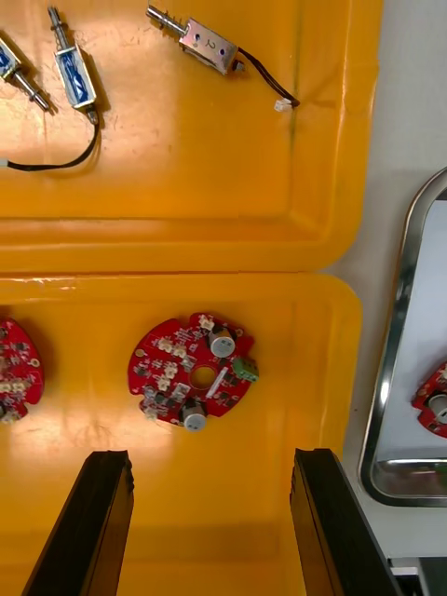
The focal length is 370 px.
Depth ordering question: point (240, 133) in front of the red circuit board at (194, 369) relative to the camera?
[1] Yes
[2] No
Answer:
1
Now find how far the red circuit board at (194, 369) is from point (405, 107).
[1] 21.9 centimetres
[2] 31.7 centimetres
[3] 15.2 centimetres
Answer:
1
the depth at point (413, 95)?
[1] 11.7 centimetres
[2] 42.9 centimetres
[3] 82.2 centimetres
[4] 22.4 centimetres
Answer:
4
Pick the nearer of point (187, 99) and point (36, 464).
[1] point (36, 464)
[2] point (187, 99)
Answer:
2
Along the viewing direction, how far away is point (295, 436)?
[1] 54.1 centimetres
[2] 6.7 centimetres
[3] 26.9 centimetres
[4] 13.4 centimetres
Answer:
3
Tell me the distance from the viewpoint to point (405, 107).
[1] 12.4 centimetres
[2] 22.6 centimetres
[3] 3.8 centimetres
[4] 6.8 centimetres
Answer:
2
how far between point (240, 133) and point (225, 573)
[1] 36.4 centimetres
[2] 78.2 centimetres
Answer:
1
